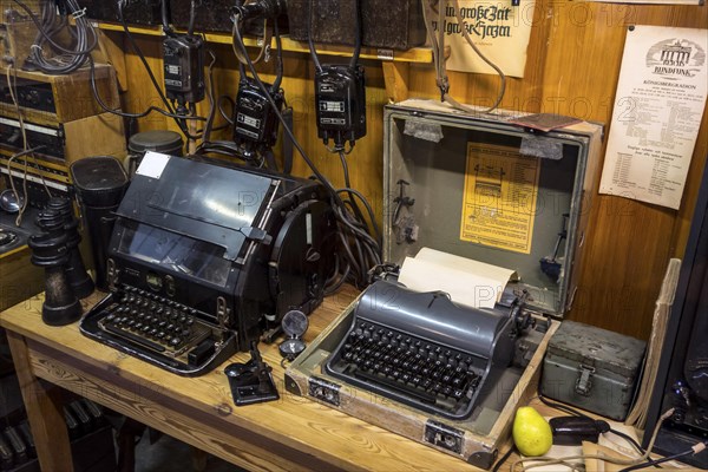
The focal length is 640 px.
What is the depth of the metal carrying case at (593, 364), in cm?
127.0
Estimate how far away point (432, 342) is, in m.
1.27
